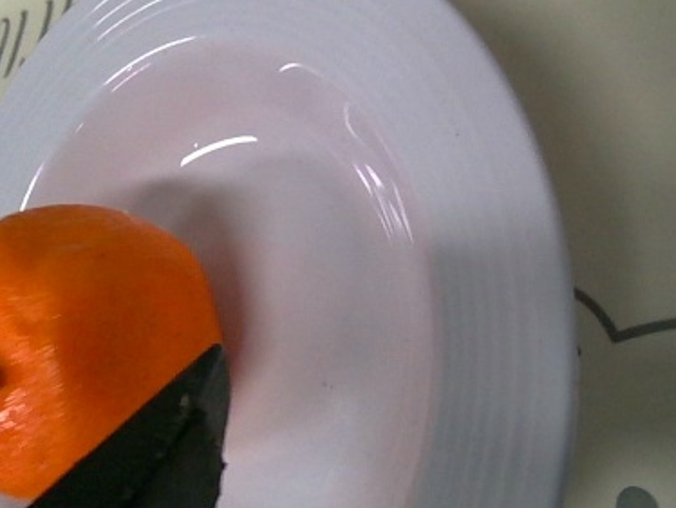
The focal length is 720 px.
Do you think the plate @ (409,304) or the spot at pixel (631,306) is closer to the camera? It's the spot at pixel (631,306).
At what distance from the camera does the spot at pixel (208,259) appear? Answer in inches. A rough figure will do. It's about 9 inches away.
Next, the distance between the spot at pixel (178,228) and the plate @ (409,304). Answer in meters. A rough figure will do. I'd say 0.09 meters.
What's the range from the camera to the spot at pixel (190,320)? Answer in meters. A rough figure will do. I'd say 0.19 meters.
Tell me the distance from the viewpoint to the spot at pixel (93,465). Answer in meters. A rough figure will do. I'd say 0.08 meters.
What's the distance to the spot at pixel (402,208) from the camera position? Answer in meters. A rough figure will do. 0.19 meters or so.
